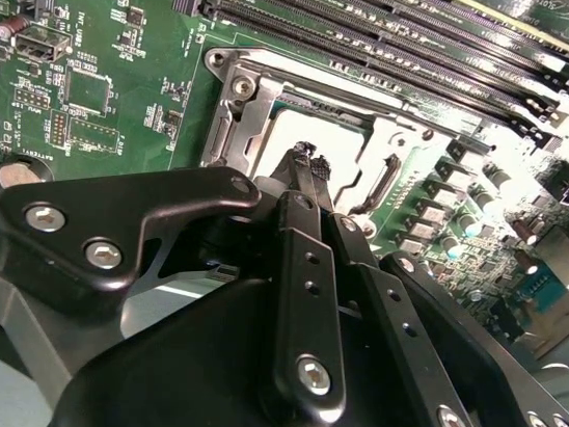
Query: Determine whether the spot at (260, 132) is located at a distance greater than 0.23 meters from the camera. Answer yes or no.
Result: no
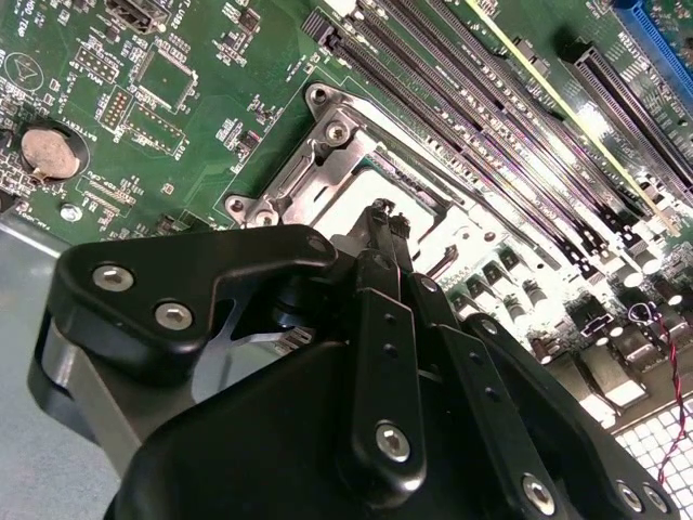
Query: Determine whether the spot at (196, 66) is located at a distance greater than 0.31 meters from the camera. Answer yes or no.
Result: no
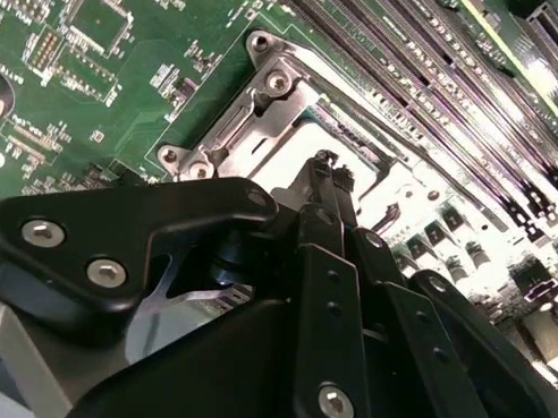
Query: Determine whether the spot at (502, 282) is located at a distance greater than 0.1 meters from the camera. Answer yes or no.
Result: yes
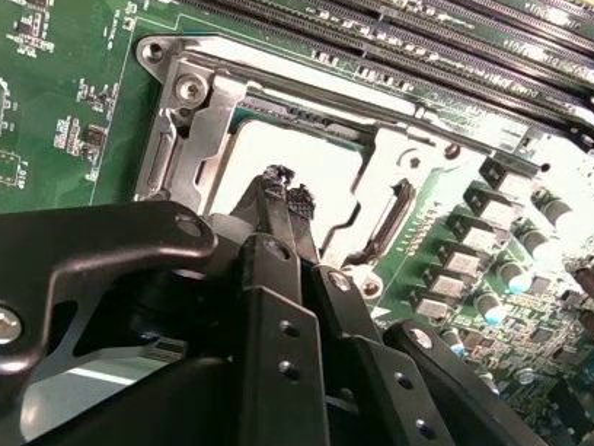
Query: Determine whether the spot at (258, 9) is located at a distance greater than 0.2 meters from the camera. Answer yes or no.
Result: no
